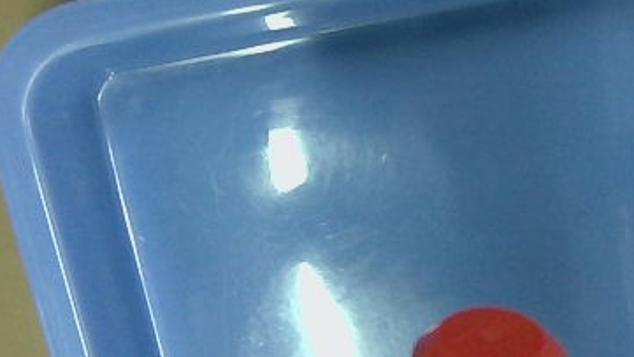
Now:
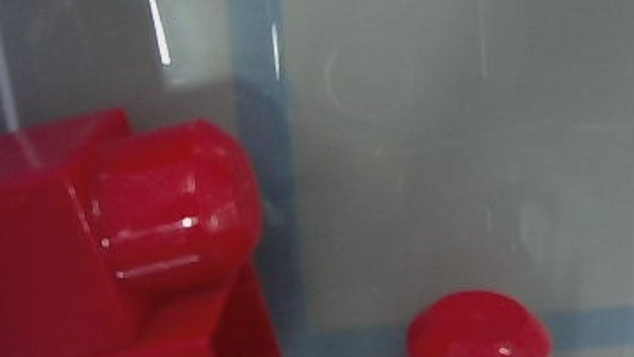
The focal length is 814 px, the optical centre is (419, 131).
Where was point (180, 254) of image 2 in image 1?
out of view
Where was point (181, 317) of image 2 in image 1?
out of view
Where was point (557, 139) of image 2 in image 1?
out of view
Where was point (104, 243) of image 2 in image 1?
out of view
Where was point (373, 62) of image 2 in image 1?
out of view
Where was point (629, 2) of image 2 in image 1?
out of view
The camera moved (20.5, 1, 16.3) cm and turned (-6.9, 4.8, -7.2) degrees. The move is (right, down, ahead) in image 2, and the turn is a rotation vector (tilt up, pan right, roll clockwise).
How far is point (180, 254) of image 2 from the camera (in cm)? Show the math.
Match in image 1: out of view, so can't triangulate
Depth by eye ≈ 12.6 cm
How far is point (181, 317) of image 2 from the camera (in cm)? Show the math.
Match in image 1: out of view, so can't triangulate
Depth by eye ≈ 12.9 cm
